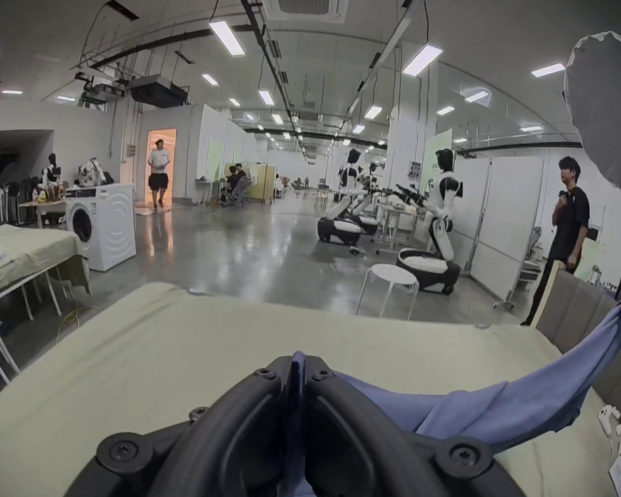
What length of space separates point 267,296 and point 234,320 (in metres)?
1.202

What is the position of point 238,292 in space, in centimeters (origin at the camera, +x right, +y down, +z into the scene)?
(-61.8, 37.2, 191.6)

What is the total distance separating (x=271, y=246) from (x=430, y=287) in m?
2.177

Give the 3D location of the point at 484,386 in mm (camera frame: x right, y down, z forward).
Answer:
(544, 413, 507)

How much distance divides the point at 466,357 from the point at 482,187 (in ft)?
10.412

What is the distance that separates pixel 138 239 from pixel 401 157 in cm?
589.3

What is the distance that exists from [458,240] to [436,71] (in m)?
4.900

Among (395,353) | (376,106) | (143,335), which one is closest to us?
(143,335)

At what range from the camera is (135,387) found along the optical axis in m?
0.376

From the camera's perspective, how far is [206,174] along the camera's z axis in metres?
6.585

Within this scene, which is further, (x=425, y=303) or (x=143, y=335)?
(x=425, y=303)

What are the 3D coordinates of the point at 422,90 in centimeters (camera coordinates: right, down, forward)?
(295.0, -414.7, 479.5)

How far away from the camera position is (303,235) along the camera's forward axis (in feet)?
13.793

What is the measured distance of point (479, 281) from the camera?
272.7 cm

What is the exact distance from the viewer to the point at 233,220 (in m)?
4.744

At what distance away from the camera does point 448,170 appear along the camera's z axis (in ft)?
7.051

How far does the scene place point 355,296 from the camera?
6.873 ft

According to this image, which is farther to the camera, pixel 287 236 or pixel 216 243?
pixel 287 236

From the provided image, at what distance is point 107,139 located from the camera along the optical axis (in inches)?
188.80

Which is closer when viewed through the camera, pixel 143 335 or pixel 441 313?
pixel 143 335

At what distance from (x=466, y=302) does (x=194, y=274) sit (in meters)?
2.897

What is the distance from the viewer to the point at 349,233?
145.27 inches

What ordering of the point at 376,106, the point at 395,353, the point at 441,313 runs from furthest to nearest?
the point at 376,106 > the point at 441,313 > the point at 395,353
